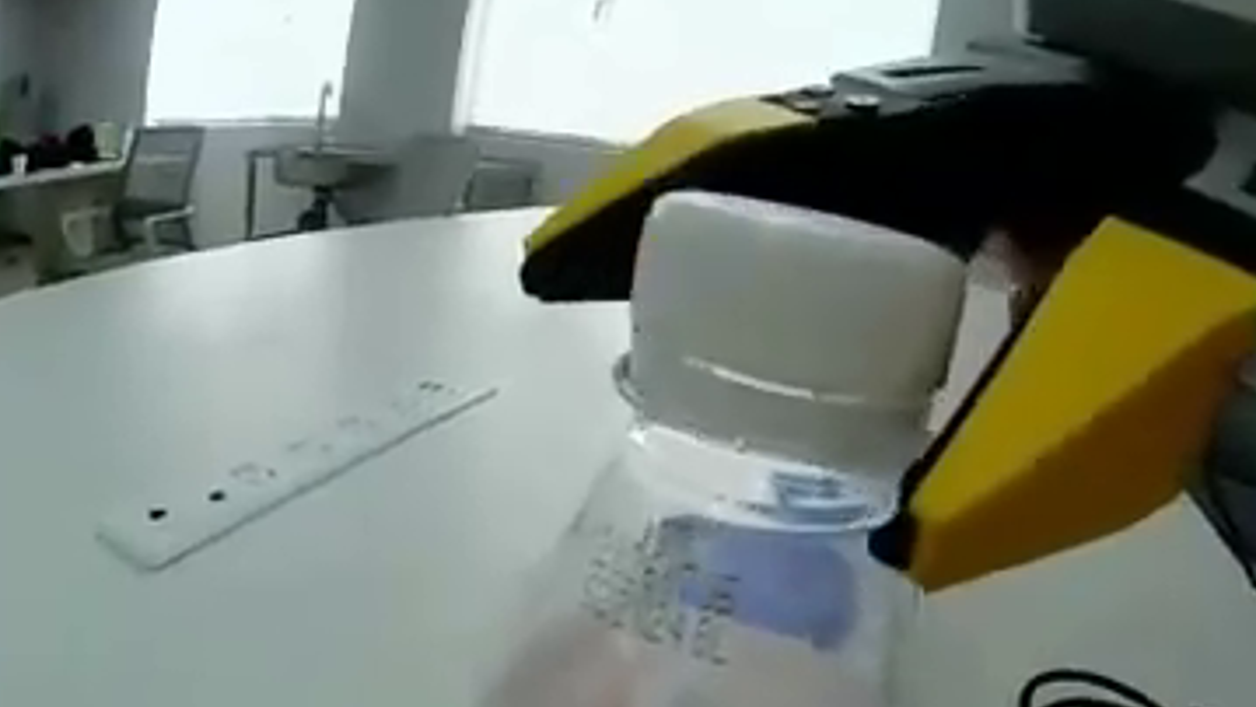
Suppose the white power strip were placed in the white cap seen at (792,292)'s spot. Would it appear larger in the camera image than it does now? Yes
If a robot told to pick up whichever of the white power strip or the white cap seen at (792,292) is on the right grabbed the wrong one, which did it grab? The white power strip
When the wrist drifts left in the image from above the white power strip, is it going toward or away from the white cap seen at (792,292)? Away from
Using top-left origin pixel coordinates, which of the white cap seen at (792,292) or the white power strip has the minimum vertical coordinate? The white cap
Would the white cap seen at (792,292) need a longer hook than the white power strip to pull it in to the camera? No
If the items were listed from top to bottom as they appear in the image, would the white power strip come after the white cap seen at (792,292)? Yes
